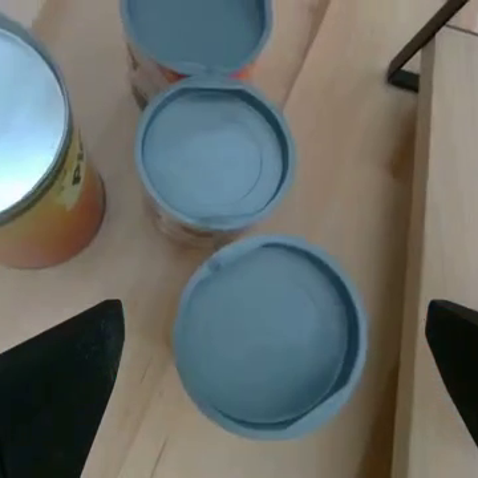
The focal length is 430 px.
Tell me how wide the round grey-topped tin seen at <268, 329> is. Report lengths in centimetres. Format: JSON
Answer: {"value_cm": 6.3}
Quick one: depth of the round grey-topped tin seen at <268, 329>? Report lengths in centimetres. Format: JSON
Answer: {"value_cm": 14.5}
